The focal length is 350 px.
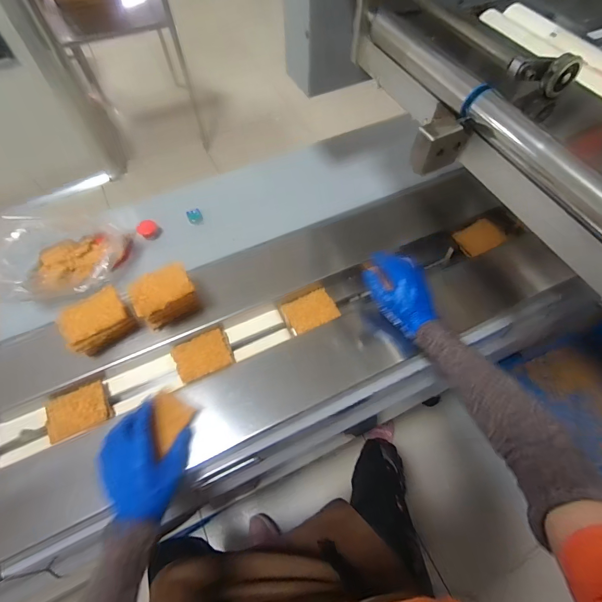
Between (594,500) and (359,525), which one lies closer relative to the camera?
(594,500)

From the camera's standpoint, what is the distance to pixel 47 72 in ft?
4.96

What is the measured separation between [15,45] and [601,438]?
2769 millimetres

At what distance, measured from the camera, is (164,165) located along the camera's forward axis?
2107 mm

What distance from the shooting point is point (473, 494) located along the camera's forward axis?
3.898 feet

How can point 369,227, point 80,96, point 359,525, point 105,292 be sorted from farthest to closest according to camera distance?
point 80,96
point 369,227
point 359,525
point 105,292

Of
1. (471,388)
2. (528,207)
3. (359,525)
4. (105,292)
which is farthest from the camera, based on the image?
(359,525)

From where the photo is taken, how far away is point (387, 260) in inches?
24.22

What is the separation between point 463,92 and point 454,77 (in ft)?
0.08

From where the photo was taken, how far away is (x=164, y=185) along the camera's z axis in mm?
2040

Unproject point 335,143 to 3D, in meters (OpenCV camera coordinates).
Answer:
(0.088, -0.397, 0.894)

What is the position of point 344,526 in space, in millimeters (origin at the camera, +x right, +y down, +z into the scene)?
(92, 476, 746)

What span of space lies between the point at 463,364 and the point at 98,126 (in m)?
2.07

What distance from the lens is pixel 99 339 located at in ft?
1.83

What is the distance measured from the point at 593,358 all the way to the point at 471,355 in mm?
1225

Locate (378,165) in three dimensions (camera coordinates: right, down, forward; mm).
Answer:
(185, -324, 845)

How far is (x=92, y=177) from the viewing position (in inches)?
74.47

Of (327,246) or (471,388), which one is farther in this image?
(327,246)

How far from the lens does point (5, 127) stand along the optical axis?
63.29 inches

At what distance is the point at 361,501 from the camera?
708 millimetres

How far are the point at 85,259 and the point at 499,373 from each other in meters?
0.74

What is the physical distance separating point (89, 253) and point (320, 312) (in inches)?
18.48

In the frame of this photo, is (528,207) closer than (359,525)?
Yes
